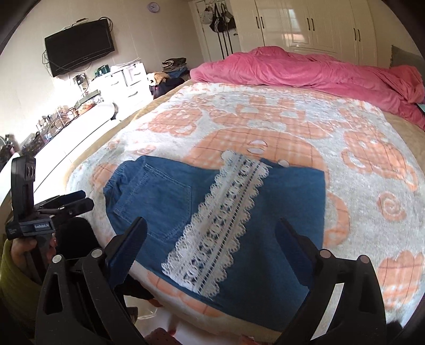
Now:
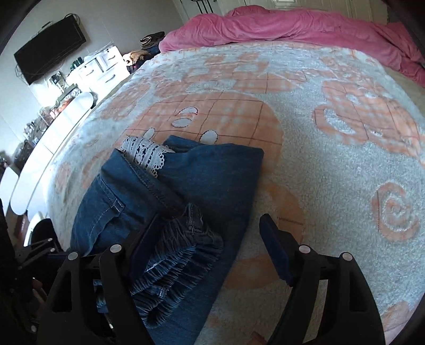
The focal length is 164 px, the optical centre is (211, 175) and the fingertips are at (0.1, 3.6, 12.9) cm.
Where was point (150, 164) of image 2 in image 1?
[256, 173]
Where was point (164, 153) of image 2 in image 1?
[268, 167]
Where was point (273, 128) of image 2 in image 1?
[321, 162]
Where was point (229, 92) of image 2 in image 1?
[285, 133]
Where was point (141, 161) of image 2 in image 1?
[248, 170]
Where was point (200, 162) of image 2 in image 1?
[300, 177]
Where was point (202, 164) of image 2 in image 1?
[301, 178]
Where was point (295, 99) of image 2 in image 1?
[329, 144]
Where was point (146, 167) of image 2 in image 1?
[253, 176]
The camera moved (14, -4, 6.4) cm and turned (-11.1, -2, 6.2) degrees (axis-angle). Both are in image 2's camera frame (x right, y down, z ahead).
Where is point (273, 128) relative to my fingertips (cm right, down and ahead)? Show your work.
In image 1: (321, 162)
Lens distortion: too large to triangulate
Depth by eye ≈ 17.8 cm
Right of the camera ≈ 7.3 cm
Down from the camera ≈ -5.5 cm
Offset = (right, down, depth) − fingertips = (7.3, -5.5, 17.8) − (0.1, 3.6, 12.9) = (7.2, -9.1, 4.9) cm
If I closed now, would that point be between the fingertips? no
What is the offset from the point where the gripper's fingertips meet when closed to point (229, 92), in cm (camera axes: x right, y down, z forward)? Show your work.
In image 1: (285, 133)
Lens distortion: too large to triangulate
Depth by eye ≈ 25.3 cm
Right of the camera ≈ 3.0 cm
Down from the camera ≈ -14.1 cm
Offset = (right, down, depth) − fingertips = (3.0, -14.1, 25.3) − (0.1, 3.6, 12.9) = (2.9, -17.7, 12.4) cm
If I closed now, would that point be between the fingertips? no
